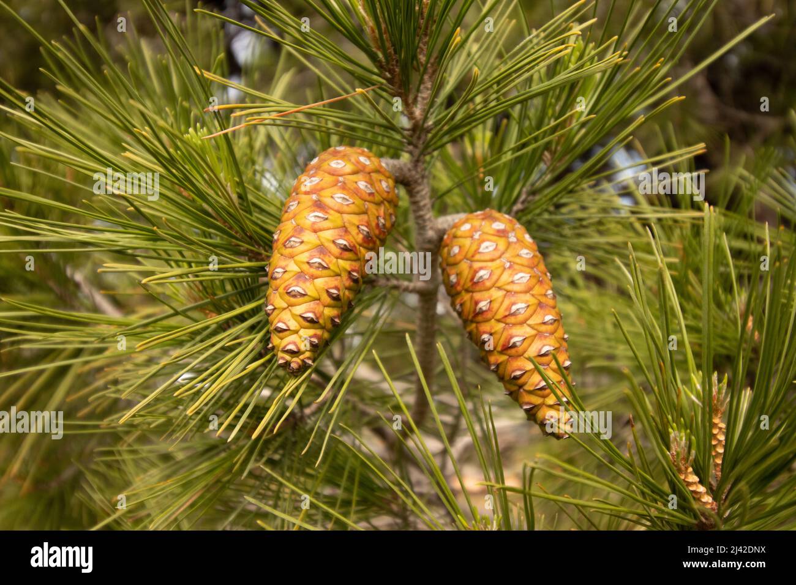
Operator: Quick question, how long is the pine cone near (508,308)?
Robot: 9.0 cm
Operator: The pine cone near (508,308): how wide?
Robot: 3.5 cm
Operator: What is the depth value of the pine cone near (508,308)?
Robot: 31.0 cm
